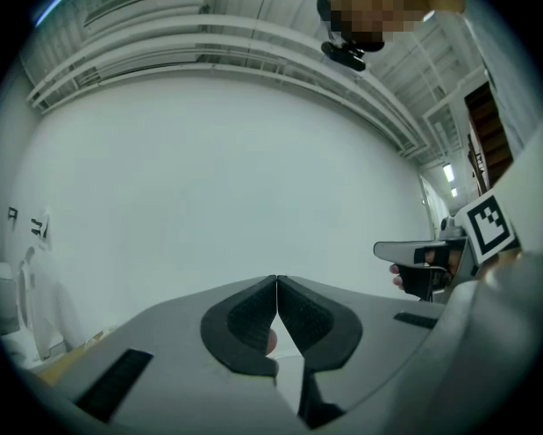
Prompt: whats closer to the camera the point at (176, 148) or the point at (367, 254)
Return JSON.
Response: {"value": "point at (176, 148)"}

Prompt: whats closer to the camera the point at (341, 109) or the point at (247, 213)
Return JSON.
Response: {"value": "point at (247, 213)"}

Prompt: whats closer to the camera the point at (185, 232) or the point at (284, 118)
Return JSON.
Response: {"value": "point at (185, 232)"}

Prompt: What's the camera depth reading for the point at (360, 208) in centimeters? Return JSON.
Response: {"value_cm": 83.6}

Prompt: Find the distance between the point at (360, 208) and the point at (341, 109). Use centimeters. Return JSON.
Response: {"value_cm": 120.2}

